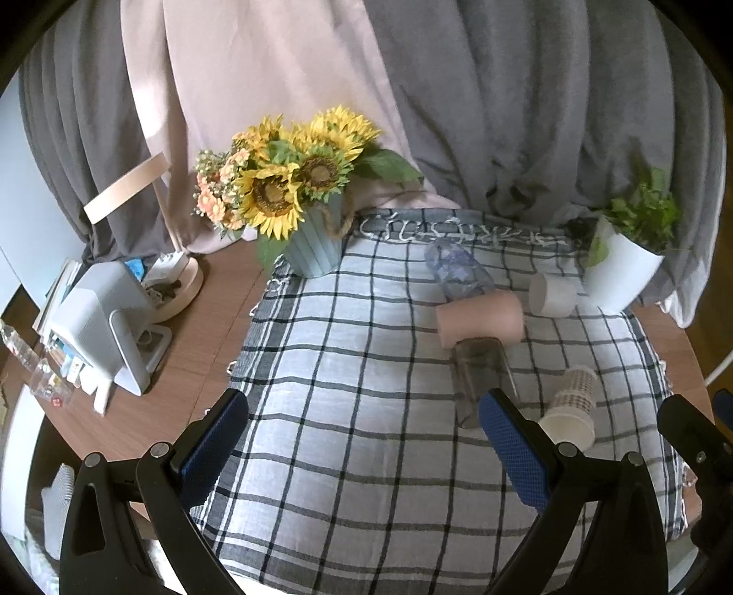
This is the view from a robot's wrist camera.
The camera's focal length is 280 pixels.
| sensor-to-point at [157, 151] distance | 40.1 cm. |
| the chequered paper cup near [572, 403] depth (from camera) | 22.4 cm. |
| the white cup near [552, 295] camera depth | 33.5 cm. |
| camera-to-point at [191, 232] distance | 58.7 cm. |
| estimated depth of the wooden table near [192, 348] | 40.8 cm. |
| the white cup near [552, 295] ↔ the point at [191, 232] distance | 75.8 cm. |
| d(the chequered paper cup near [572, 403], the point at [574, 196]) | 46.6 cm. |
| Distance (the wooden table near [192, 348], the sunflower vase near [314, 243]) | 26.9 cm. |
